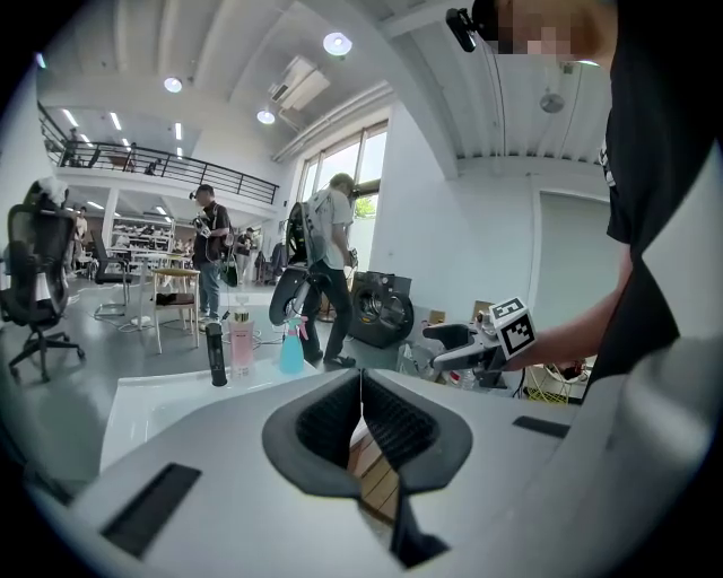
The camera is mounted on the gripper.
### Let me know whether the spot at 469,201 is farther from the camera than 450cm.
no

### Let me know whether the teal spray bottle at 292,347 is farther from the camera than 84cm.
no

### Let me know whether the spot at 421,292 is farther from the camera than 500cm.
no

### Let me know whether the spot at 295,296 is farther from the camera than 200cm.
no

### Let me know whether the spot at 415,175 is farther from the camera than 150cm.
yes

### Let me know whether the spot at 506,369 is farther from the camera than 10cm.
yes

